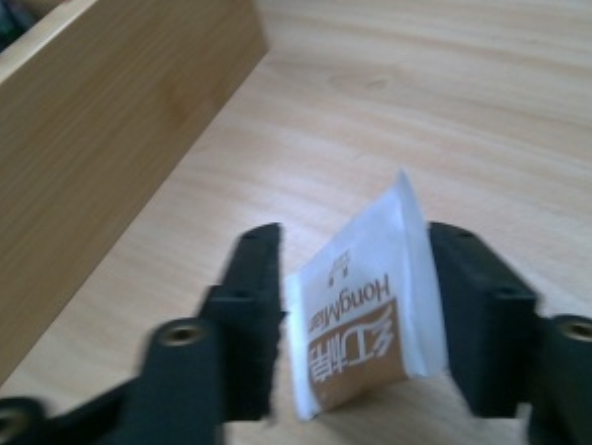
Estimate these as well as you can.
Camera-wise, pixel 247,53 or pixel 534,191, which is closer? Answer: It's pixel 534,191.
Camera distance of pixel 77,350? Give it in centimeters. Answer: Estimated at 16.1 cm.
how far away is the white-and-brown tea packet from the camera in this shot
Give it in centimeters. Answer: 9.1 cm, roughly.
